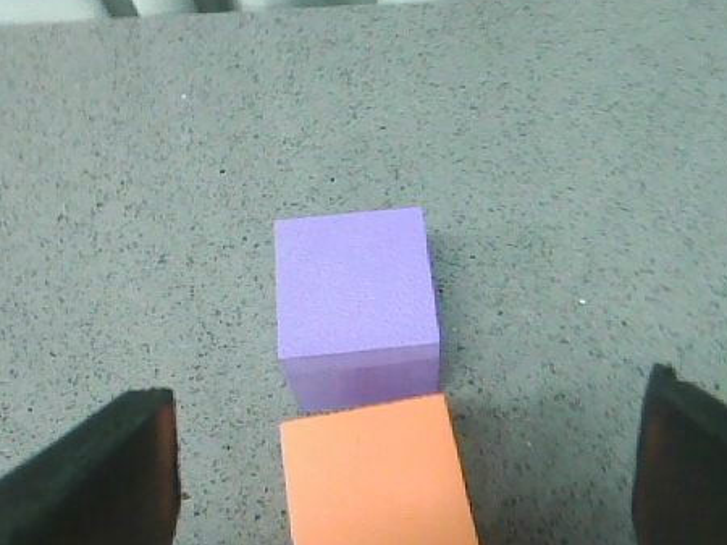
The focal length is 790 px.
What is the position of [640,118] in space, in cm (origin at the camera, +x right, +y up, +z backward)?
(14.4, 8.0, -40.5)

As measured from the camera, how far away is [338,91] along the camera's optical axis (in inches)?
16.82

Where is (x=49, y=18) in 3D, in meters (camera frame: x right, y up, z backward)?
(-0.180, 0.146, -0.463)

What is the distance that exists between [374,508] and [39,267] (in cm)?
21.5

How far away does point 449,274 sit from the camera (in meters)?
0.368

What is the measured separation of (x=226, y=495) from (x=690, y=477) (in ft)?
0.855

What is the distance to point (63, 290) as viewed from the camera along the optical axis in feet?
1.245

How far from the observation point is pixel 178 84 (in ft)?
1.431

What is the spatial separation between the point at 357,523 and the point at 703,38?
32.8 centimetres

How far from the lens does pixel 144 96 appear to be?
0.434 meters

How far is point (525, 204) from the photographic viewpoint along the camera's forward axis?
0.384 metres

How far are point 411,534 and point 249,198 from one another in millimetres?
199

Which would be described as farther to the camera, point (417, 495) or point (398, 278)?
point (398, 278)

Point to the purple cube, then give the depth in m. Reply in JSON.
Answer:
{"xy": [356, 303], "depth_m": 0.298}

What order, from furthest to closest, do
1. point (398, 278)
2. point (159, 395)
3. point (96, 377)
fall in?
point (96, 377) → point (398, 278) → point (159, 395)

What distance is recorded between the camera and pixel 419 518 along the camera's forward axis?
26.0 cm

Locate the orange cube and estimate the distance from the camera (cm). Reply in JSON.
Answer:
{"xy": [377, 508], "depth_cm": 26.2}

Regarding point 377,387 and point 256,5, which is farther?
point 256,5

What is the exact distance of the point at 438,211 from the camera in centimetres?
38.6
